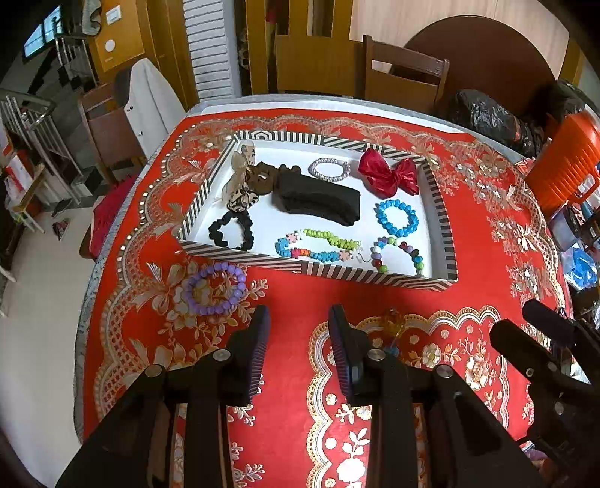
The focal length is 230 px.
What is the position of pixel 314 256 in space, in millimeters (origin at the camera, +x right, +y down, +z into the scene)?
(16, 5, 267)

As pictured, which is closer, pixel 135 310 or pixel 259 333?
pixel 259 333

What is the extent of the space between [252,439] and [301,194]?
27.9 cm

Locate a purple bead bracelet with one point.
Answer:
[216,289]

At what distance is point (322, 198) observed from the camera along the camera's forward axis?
0.28m

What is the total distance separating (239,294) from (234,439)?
160 mm

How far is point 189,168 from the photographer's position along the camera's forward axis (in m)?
0.35

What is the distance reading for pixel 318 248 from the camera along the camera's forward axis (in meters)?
0.28

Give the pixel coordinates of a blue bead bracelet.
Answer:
(398,218)

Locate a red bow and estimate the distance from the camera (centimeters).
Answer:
[388,172], 31.8 centimeters

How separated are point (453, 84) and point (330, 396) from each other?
1136 mm

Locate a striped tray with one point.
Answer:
(240,256)

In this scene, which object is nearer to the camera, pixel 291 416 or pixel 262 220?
pixel 291 416

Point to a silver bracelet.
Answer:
[329,170]

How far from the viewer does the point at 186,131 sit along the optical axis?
1.372 ft

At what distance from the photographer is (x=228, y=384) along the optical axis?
0.222 feet

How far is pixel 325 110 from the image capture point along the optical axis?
1.522ft

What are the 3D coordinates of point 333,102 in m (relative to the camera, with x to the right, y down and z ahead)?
(0.081, -0.372, 0.484)

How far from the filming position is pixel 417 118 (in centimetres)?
48.6

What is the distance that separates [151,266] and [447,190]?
48.8 centimetres

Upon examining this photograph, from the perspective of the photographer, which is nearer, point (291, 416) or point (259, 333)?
point (259, 333)

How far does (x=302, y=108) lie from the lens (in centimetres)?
46.4

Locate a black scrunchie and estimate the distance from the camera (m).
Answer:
[231,229], 0.284 m
